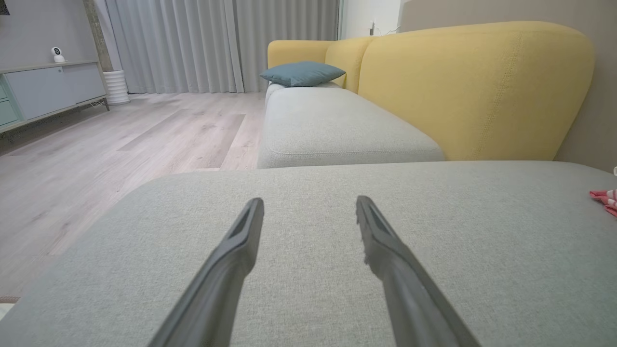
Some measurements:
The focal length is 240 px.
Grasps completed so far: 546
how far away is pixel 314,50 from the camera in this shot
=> Approximately 2.60 m.
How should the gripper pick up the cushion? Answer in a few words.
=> Pinch a corner and lift gently.
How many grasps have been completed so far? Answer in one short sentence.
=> So far, 546 grasps have been completed.
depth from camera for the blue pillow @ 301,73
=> Approximately 1.62 m.
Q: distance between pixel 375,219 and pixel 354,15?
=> Approximately 3.13 m.
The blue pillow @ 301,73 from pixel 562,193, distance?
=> Approximately 1.54 m.
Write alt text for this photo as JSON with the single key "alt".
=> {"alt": "A robot gripper over a grey sofa seat with a yellow backrest, in a room with a pale wooden floor."}
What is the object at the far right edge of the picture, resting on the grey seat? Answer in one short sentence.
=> It is a red and white item, only partly in view.
